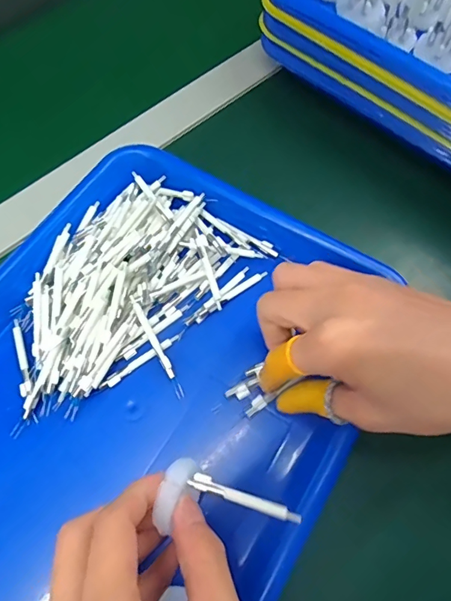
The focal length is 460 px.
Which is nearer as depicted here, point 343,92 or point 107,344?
point 107,344

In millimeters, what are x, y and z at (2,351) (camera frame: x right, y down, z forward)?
(-147, 34, 304)

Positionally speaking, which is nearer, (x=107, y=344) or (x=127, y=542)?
(x=127, y=542)

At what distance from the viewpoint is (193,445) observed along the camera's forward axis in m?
0.28

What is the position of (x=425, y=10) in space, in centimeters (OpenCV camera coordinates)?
(15.5, -22.5, 35.8)

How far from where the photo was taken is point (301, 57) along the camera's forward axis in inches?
14.72

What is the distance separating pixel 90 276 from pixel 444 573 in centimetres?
29.3

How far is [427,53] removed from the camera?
1.138 feet

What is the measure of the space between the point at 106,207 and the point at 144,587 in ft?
0.80

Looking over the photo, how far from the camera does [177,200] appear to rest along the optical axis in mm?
351

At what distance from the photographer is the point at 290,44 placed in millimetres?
372

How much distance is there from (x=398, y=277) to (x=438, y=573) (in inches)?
7.45

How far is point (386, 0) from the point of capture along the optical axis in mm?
364

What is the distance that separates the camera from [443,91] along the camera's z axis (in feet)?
1.03

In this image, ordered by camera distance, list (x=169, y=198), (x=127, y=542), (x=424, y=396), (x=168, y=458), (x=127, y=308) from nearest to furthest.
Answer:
(x=127, y=542), (x=424, y=396), (x=168, y=458), (x=127, y=308), (x=169, y=198)

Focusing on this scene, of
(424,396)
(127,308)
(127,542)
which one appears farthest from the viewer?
(127,308)

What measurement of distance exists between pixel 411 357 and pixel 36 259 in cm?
24.7

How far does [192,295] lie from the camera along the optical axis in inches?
12.60

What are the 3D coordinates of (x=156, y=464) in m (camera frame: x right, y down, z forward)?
(-0.042, 0.098, 0.277)

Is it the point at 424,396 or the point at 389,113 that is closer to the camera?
the point at 424,396

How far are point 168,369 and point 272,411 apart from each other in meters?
0.07

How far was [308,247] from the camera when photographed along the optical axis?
32.9 centimetres

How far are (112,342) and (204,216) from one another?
11.8 cm
